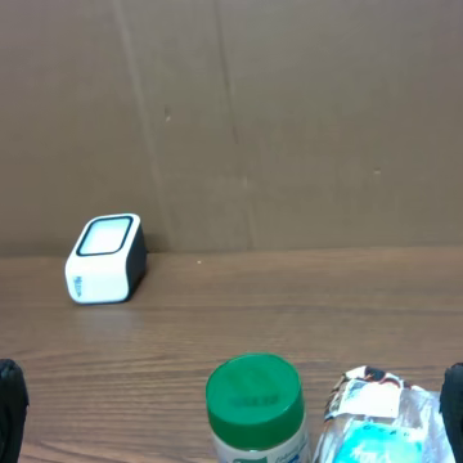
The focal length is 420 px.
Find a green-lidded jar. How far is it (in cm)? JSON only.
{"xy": [256, 413], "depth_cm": 25.7}
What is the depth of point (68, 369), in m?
0.457
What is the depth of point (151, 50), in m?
0.590
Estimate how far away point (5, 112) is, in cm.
69.5
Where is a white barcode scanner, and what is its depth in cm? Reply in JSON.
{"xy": [106, 268], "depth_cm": 56.5}
